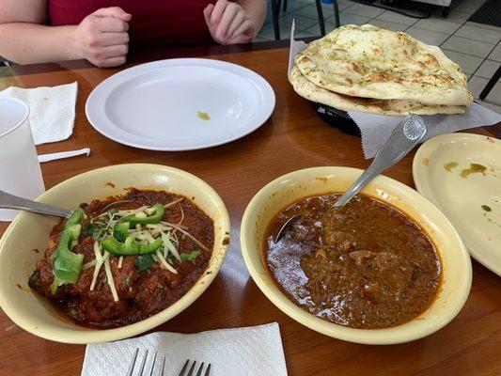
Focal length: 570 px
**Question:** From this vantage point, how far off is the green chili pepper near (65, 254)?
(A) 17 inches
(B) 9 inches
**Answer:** A

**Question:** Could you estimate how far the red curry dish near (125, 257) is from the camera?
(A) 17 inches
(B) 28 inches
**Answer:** A

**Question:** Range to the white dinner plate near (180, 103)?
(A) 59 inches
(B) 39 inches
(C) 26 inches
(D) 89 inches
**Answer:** C

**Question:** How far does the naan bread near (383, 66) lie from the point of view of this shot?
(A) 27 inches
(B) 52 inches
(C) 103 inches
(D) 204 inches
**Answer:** A

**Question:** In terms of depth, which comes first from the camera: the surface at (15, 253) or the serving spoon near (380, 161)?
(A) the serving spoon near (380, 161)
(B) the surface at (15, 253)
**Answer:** B

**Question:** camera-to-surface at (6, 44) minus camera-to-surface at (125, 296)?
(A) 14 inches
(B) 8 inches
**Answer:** A

